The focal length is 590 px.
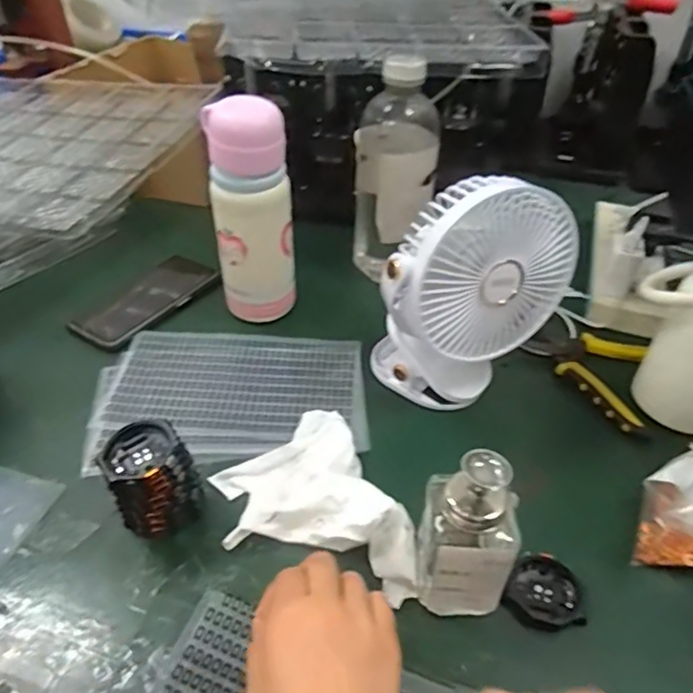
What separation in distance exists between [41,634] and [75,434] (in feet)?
0.547

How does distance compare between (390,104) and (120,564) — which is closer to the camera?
(120,564)

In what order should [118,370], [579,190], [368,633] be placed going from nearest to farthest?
[368,633] → [118,370] → [579,190]

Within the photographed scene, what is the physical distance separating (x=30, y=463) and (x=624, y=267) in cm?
59.6

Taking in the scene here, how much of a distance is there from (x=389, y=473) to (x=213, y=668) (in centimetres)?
22.4

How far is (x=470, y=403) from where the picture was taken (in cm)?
54.4

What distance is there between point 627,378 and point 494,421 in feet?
0.494

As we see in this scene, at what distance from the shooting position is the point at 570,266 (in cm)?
48.5

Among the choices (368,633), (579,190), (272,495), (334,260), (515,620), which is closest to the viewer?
(368,633)

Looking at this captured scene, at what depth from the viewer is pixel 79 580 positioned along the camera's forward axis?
15.81 inches

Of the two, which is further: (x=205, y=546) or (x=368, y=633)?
(x=205, y=546)

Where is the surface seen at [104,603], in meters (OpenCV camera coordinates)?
(-0.160, 0.171, 0.391)

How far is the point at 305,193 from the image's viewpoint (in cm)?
80.7

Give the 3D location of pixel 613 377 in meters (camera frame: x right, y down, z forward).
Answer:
(0.264, 0.031, 0.583)

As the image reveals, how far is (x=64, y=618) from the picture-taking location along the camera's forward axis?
0.382 m

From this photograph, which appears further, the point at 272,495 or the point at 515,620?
the point at 272,495

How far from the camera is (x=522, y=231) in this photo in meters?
0.453

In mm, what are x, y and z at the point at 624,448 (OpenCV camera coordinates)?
(251, 92, 530)

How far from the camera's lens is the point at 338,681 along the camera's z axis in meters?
0.283

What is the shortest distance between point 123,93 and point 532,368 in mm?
587

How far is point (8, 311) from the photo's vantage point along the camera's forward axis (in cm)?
67.6

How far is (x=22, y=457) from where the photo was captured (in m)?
0.483

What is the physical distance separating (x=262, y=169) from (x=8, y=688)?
16.53 inches
